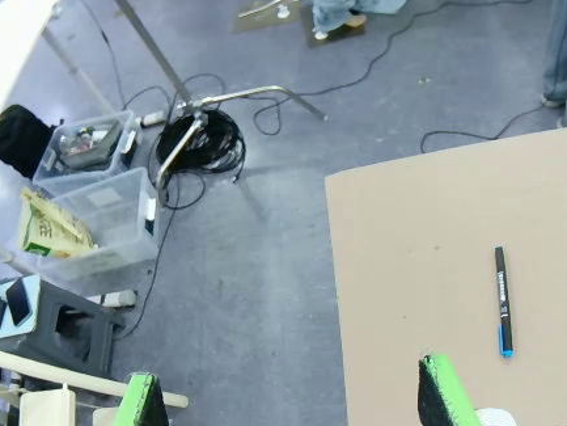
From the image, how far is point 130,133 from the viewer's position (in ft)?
6.766

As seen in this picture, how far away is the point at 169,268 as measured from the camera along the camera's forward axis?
177.4 centimetres

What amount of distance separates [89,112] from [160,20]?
792 millimetres

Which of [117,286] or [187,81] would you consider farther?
[187,81]

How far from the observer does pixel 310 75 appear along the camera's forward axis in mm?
2102

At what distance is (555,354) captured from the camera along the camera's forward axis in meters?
0.443

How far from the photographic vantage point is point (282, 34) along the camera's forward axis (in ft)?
7.644

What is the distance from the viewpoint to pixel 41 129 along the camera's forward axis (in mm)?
2212

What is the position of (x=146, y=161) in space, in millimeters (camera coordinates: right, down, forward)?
(-636, -242, 2135)

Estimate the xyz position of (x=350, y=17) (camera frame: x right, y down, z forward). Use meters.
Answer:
(0.324, -0.944, 2.150)

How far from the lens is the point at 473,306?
504 mm

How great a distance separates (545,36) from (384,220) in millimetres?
1841

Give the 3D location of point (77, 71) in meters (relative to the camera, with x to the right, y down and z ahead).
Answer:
(-0.938, -0.665, 1.985)

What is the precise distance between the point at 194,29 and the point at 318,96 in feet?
3.561

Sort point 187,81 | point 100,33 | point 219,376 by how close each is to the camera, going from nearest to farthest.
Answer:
point 219,376 < point 187,81 < point 100,33

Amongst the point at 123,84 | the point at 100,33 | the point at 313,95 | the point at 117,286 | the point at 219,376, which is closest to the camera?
the point at 219,376

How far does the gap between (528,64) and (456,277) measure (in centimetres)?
167.0

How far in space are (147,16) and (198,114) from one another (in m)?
1.454

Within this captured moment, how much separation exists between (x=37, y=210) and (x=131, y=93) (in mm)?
1026

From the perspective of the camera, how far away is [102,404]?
4.917ft

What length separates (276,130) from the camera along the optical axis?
6.478 feet

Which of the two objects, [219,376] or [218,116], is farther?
[218,116]
